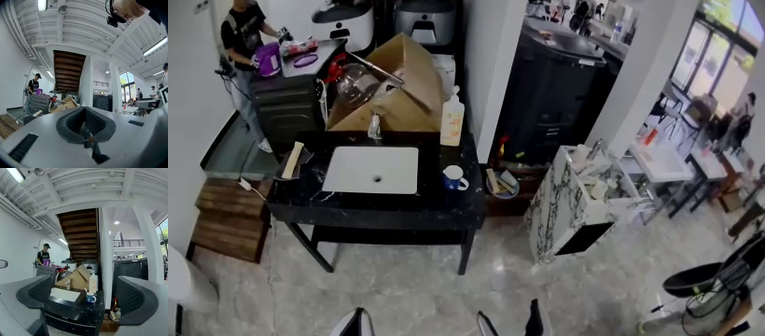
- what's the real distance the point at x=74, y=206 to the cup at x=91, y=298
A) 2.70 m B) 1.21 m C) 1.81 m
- C
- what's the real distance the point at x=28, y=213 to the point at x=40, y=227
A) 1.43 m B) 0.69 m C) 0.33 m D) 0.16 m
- B
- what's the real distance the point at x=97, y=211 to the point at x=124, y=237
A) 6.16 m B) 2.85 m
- A
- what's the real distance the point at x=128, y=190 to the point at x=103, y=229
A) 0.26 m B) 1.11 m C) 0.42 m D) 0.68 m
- B
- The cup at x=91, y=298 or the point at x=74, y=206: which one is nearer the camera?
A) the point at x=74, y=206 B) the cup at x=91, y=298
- B
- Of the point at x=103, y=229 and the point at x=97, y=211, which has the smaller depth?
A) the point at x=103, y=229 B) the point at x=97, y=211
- A
